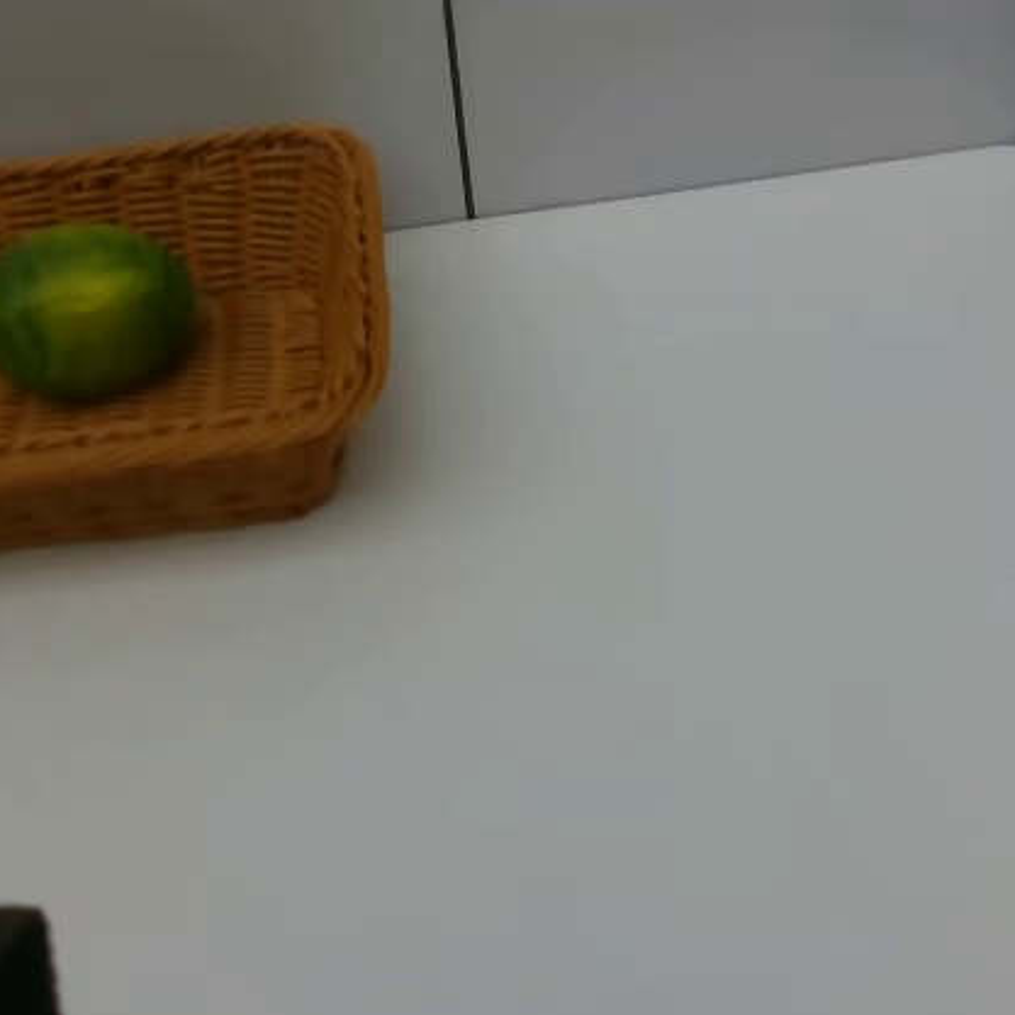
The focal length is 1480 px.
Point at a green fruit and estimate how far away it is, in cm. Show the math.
Location: (83, 305)
Edges: (83, 225), (83, 400)
Apparent span = 400 − 225 = 175 px
True span ≈ 6.5 cm
Depth = focal length × true span / apparent span = 1480 × 6.5 / 175 = 55.0 cm
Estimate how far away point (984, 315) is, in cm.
59.9
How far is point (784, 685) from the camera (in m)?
0.474
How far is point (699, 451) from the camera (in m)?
0.554
